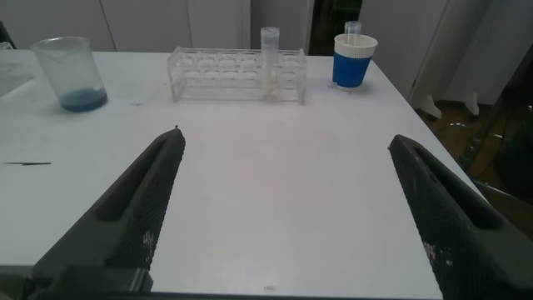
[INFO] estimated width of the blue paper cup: 6.4 cm.
